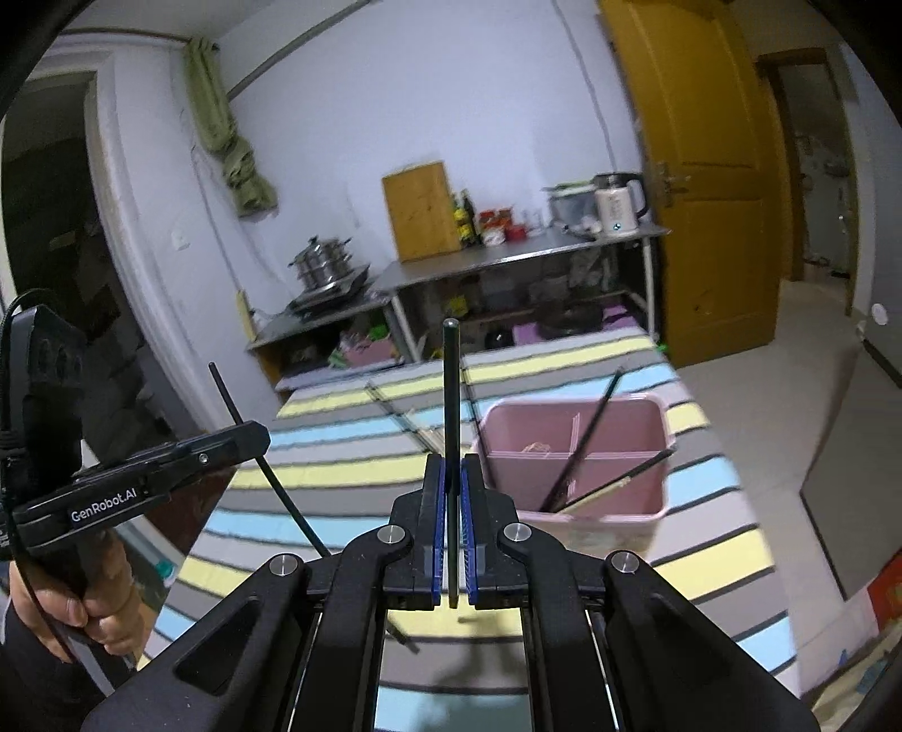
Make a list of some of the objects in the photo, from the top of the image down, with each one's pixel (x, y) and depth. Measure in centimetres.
1. wooden cutting board: [419, 202]; 144.4 cm
2. clear plastic container: [569, 206]; 126.8 cm
3. electric kettle: [617, 214]; 103.8 cm
4. pink plastic basket: [530, 442]; 30.1 cm

